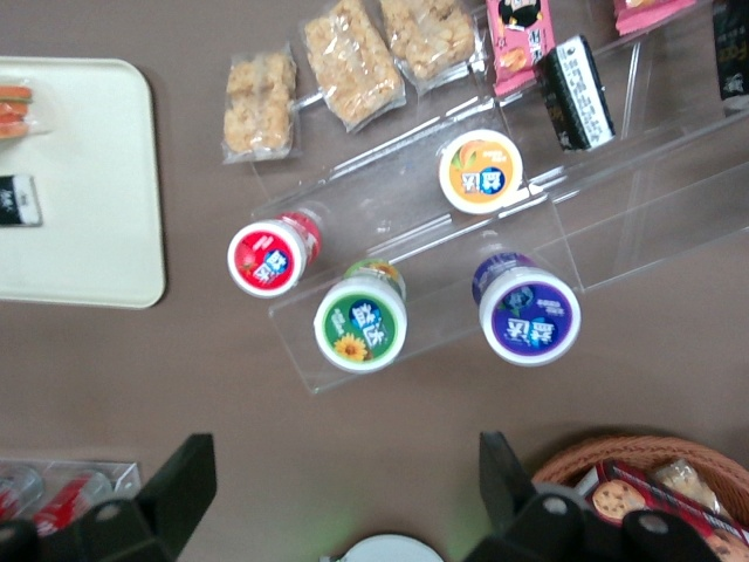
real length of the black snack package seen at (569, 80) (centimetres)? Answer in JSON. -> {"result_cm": 7.2}
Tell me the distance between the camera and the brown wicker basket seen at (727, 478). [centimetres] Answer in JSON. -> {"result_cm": 45.7}
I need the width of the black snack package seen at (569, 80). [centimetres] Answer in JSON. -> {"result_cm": 4.1}
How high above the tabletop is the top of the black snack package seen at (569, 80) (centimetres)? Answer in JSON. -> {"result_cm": 14.4}
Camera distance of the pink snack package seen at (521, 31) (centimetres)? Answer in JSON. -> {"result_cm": 36.4}
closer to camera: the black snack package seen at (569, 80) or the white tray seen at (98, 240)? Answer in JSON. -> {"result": "black snack package"}
